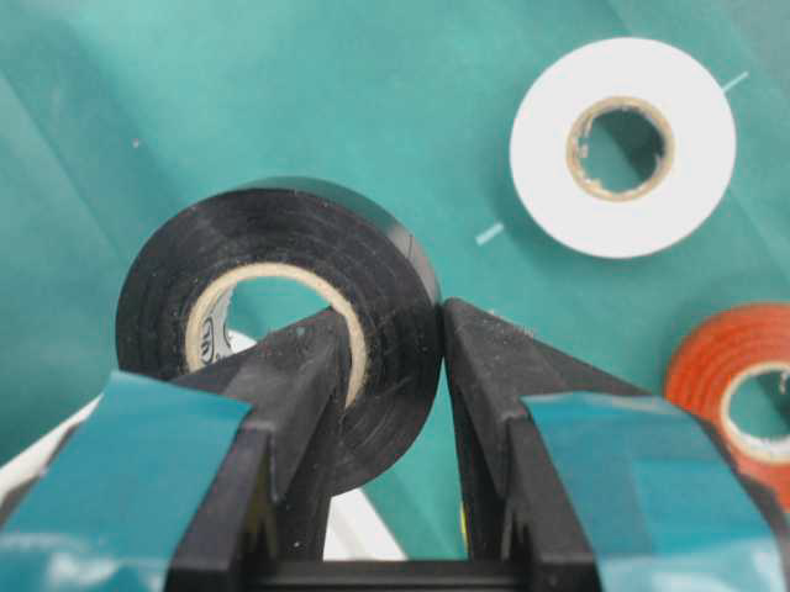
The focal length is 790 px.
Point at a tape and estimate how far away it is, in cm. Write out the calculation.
Location: (646, 77)
Edge pixels: (510, 148), (735, 148)
Size in pixels = 735 - 510 = 225 px
True size ≈ 7.7 cm
Depth = focal length * true size / size in pixels = 790 * 7.7 / 225 = 27.0 cm
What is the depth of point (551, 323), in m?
0.316
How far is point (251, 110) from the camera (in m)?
0.339
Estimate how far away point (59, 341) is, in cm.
39.1
